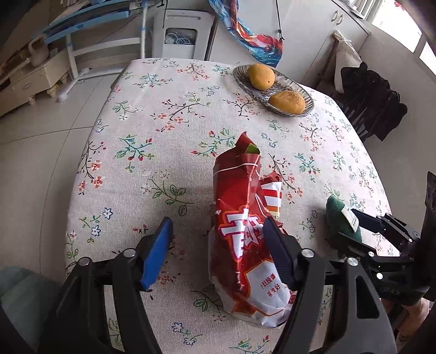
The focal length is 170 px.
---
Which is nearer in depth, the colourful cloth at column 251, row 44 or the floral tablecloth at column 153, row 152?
floral tablecloth

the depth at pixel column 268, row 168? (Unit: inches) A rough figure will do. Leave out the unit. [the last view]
7

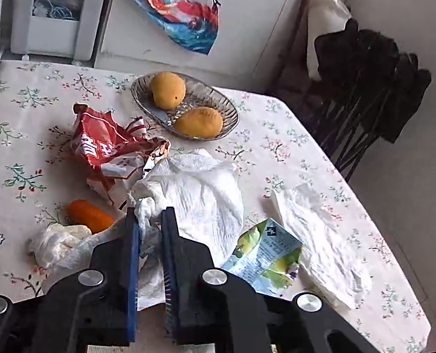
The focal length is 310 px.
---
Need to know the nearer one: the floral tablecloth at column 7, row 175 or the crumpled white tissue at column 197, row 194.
crumpled white tissue

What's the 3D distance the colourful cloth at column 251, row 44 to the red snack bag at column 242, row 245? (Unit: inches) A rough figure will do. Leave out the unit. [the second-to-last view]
44

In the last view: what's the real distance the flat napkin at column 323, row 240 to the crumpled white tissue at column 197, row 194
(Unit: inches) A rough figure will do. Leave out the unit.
10

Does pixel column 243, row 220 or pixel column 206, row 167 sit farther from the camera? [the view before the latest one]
pixel column 206, row 167

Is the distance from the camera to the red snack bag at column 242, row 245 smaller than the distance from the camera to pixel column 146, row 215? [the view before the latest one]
yep

